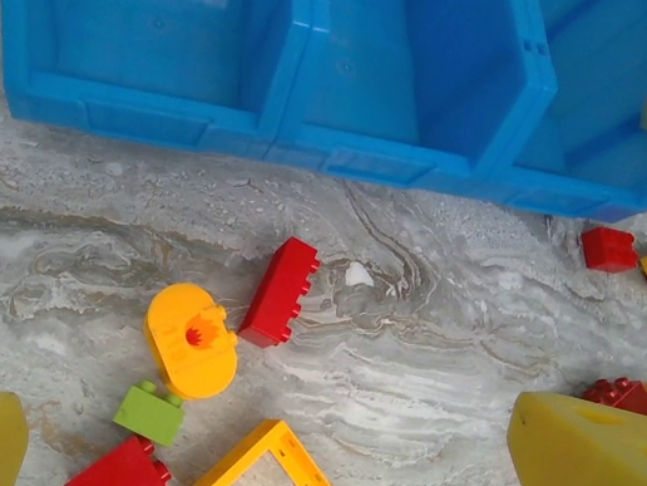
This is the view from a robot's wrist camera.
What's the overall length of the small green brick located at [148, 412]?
3.2 cm, roughly.

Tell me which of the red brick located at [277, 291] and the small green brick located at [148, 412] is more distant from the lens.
Looks like the red brick.

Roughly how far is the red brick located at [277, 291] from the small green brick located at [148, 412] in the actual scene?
Roughly 9.6 cm in a straight line.

